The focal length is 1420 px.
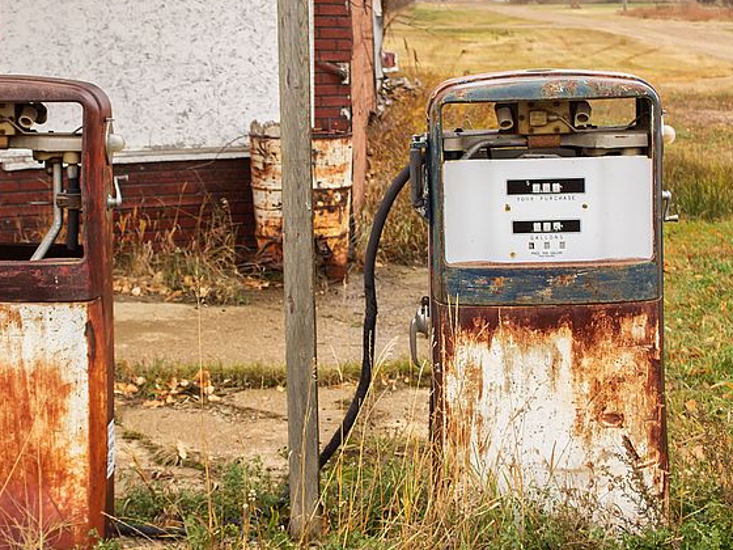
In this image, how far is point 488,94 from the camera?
460 cm

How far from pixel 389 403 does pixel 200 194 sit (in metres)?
3.81

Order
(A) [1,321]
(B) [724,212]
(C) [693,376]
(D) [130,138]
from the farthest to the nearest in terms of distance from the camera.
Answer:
1. (B) [724,212]
2. (D) [130,138]
3. (C) [693,376]
4. (A) [1,321]

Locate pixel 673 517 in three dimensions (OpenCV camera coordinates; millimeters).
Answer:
(1014, 804, 4771)

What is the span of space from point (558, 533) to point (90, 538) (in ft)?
5.05

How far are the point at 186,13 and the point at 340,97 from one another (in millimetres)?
1282

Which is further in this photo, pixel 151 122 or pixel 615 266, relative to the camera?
pixel 151 122

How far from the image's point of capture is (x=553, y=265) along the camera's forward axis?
4630 millimetres

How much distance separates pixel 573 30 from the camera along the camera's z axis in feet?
50.9

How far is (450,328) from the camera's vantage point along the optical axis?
15.3 feet

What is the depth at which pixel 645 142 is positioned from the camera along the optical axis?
471 centimetres

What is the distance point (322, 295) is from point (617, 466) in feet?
17.5

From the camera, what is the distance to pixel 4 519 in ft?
15.3

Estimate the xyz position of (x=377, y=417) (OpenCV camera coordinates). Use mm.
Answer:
(51, 659, 6617)

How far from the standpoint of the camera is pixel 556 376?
465 cm

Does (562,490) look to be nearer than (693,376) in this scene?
Yes

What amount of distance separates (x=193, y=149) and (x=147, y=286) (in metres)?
1.20

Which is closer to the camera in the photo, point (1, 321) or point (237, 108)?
point (1, 321)

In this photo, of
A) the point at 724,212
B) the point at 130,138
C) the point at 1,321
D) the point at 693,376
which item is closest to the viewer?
the point at 1,321

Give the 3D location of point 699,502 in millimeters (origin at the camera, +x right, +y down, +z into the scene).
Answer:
(1117, 763, 4847)

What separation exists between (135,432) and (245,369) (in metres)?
1.20

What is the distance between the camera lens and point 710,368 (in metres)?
7.64

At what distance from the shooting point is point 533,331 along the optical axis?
4.64 metres
